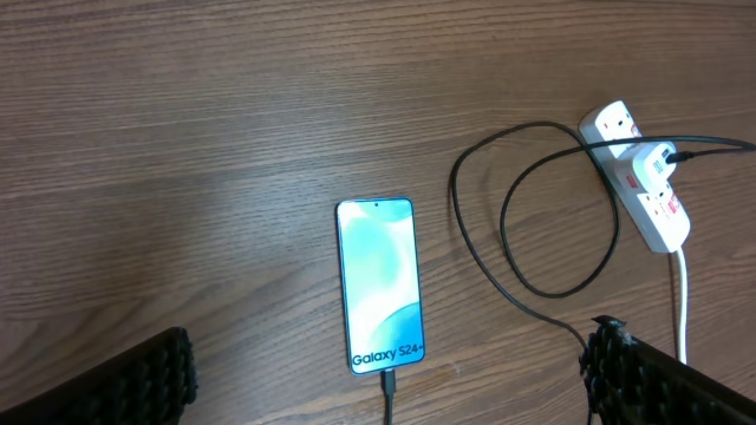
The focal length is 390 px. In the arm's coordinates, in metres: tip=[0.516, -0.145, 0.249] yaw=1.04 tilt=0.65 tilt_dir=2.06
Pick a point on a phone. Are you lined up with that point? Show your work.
Phone: at (373, 220)
Spot straight below the gripper: (266, 275)
Error right in the picture ≈ 0.093 m
Error up in the picture ≈ 0.050 m
Picture right, in the arm's axes = (cos(yaw), sin(yaw)) = (cos(1.04), sin(1.04)) = (0.506, 0.862)
Picture up, in the arm's axes = (-sin(yaw), cos(yaw)) = (-0.862, 0.506)
Move = error right · picture right + error up · picture up = 0.093 · (0.506, 0.862) + 0.050 · (-0.862, 0.506) = (0.004, 0.105) m
New position = tip + move = (0.516, -0.145) + (0.004, 0.105) = (0.520, -0.040) m
Distance to move = √(0.004² + 0.105²) = 0.105 m
Lined up (within 0.02 m)? 0.105 ≥ 0.02, so no
